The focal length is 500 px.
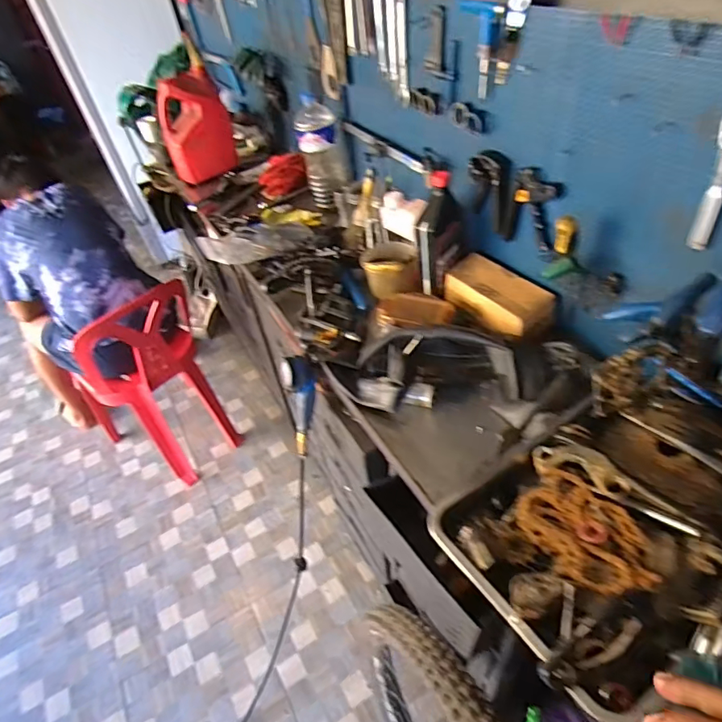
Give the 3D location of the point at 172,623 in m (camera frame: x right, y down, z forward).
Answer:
(-0.556, 0.772, 1.468)

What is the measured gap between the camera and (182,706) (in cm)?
132.6

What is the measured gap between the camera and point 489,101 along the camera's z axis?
33.49 inches

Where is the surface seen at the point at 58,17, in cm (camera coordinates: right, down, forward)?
(-124.5, -141.4, 205.1)

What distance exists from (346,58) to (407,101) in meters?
0.24

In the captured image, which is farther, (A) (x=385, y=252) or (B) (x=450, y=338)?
(A) (x=385, y=252)

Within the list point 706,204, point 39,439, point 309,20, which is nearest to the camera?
point 706,204

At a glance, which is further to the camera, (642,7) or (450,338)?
(450,338)

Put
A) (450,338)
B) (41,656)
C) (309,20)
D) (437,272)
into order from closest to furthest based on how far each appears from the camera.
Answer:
(450,338) → (437,272) → (309,20) → (41,656)

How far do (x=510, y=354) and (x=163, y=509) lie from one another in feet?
4.65

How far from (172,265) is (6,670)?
1893 mm

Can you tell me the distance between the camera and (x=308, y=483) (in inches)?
69.75

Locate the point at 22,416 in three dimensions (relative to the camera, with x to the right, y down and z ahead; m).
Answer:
(-1.436, 0.234, 2.113)

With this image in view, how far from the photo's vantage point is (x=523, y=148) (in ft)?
2.74

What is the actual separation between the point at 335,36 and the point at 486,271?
0.65 m

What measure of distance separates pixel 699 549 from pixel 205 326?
7.136 ft

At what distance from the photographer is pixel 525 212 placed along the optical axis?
0.89 m

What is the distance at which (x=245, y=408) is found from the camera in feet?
6.75

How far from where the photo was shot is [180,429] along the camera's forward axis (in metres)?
2.02

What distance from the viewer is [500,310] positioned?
94.5 cm

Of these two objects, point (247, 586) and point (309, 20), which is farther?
point (247, 586)

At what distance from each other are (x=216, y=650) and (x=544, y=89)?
1.56 metres

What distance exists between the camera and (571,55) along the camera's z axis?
0.70 meters
